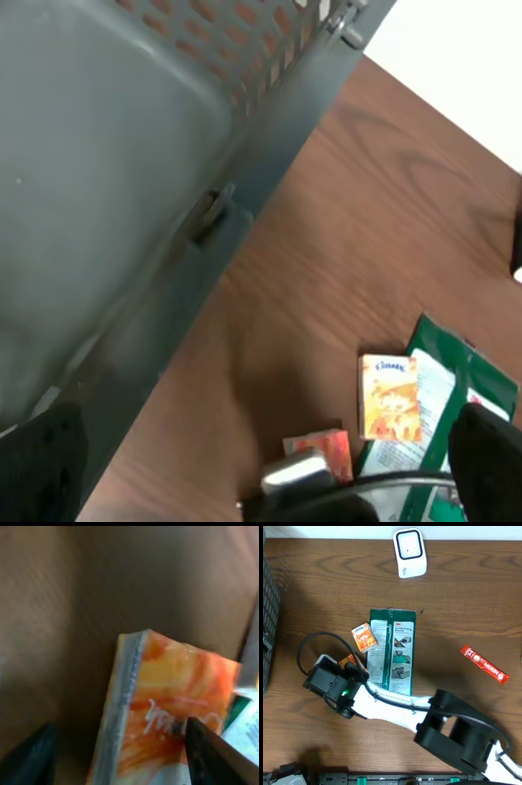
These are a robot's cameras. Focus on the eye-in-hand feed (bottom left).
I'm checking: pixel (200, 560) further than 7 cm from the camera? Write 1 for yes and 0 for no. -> 1
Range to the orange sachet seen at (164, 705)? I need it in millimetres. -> 88
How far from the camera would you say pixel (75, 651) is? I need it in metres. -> 0.099
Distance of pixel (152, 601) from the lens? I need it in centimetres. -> 11.7
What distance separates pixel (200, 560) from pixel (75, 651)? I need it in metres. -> 0.086
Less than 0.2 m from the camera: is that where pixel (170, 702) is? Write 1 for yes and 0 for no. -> 1
